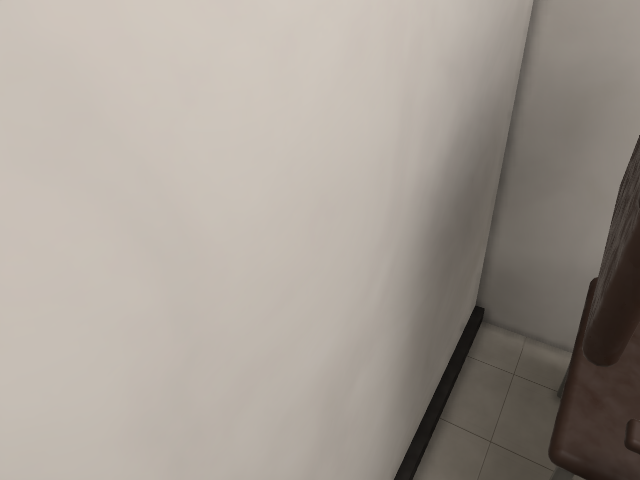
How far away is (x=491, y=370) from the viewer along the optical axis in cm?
180.5

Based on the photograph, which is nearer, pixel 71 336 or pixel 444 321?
pixel 71 336

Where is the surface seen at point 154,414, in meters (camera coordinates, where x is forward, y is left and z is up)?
(0.382, 0.135, -0.142)

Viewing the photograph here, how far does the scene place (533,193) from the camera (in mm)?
1524

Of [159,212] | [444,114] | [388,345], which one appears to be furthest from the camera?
[388,345]

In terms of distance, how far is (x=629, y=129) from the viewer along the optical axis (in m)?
1.268

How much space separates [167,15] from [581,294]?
5.686 feet

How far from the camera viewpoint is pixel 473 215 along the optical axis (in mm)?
1343

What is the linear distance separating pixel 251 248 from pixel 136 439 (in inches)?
7.16

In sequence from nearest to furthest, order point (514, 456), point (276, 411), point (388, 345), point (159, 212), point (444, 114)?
point (159, 212) < point (276, 411) < point (444, 114) < point (388, 345) < point (514, 456)

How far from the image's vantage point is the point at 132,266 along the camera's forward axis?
31.9cm

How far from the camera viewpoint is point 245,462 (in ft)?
1.797

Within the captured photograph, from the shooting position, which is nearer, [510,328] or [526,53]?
[526,53]

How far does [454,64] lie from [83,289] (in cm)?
71.1

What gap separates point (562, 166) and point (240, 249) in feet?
4.286

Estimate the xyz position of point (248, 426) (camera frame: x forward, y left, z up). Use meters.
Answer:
(0.529, 0.080, -0.210)

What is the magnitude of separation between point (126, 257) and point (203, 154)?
9.3 cm

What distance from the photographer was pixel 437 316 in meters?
1.310

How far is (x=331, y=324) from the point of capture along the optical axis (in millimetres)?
655

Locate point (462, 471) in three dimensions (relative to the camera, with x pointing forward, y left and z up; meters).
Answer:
(1.530, -0.464, -0.754)

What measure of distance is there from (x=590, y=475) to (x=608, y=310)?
18.03 inches

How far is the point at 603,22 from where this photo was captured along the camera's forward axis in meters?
1.159

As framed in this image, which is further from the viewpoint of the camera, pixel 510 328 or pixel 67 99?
pixel 510 328
